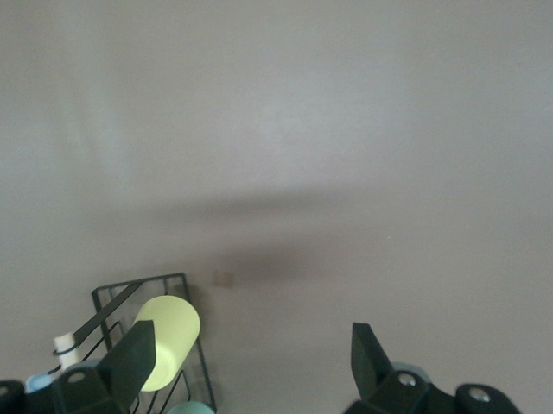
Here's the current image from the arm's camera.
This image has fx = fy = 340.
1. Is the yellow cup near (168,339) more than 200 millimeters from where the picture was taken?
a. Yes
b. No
a
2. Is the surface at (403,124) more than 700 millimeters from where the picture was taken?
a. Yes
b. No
b
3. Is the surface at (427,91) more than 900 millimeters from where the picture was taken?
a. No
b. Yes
a
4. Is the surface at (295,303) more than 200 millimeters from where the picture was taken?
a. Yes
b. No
a
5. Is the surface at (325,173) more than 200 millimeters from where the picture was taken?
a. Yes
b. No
a
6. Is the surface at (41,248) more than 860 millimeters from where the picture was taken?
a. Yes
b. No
b
